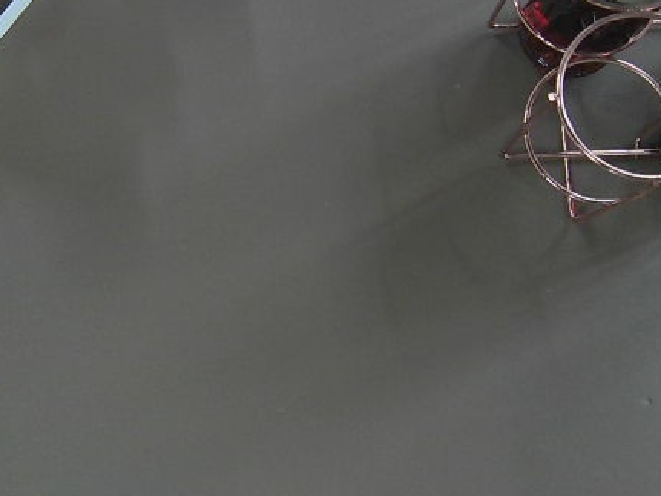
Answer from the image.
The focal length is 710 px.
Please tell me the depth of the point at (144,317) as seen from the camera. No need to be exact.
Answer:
44 cm.
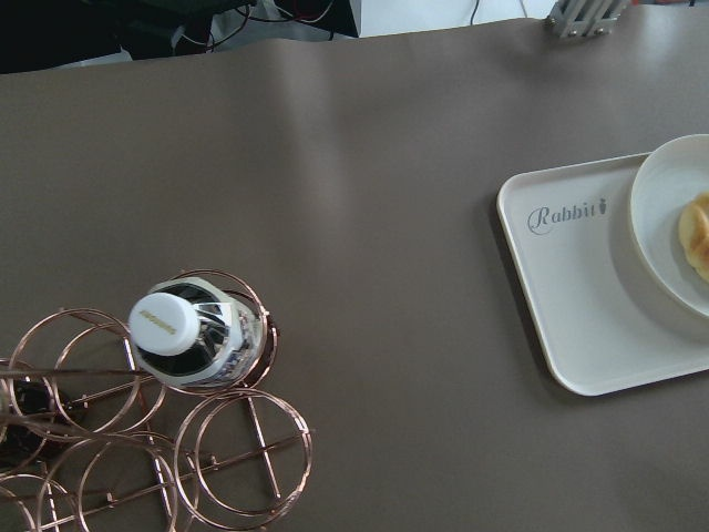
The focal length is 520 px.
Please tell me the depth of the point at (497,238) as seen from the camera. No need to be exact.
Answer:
51 cm.
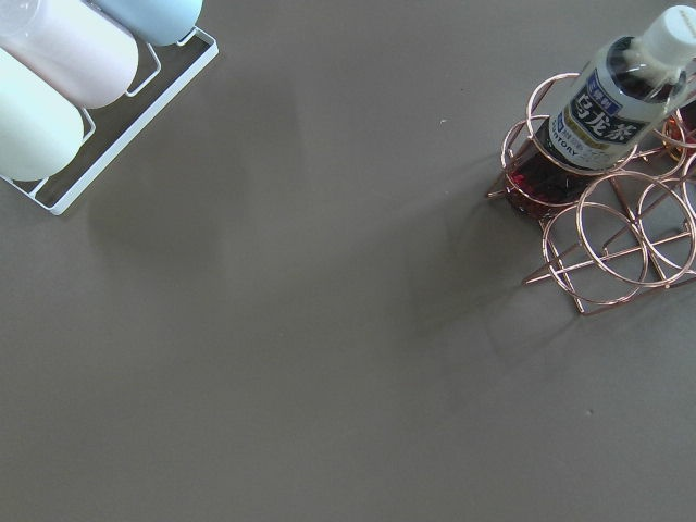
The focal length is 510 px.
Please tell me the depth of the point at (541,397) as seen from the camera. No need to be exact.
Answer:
43 cm.
